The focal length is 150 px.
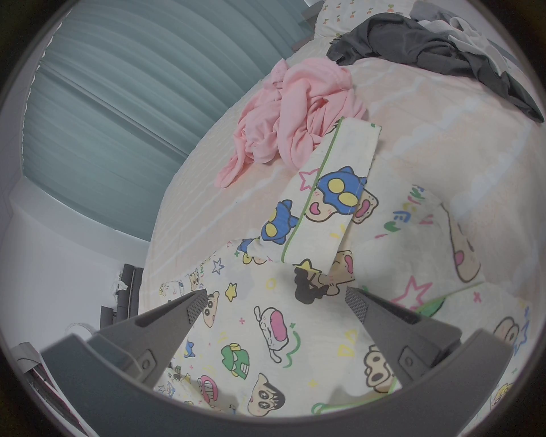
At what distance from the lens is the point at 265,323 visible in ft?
0.416

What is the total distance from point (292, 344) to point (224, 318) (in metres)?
0.100

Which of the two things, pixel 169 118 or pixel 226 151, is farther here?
pixel 169 118

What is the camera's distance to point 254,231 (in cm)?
18.8

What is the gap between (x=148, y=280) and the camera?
0.528m

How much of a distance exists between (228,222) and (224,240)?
33mm

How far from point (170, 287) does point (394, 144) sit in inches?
19.29

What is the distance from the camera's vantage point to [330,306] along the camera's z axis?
9.8 cm

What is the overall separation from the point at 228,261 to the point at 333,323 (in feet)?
0.485

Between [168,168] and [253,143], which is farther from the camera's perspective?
[168,168]

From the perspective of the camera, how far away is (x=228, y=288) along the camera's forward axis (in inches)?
6.87

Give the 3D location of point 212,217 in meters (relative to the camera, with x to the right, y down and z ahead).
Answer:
(-0.124, -0.002, 0.292)

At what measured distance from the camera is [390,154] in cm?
11.1

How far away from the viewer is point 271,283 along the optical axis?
141 millimetres

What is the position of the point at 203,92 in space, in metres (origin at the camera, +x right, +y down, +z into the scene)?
(-0.539, -0.985, 0.860)

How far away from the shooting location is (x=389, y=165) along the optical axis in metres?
0.101

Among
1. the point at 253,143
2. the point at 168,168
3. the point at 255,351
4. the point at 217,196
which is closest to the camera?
the point at 255,351

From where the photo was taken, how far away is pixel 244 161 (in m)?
0.266

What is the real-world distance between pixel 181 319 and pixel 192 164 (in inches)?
33.84

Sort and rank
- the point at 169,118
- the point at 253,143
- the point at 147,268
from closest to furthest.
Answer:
the point at 253,143 → the point at 147,268 → the point at 169,118

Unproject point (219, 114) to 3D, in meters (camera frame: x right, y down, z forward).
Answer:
(-0.440, -0.870, 1.029)

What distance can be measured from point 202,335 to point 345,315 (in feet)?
0.682
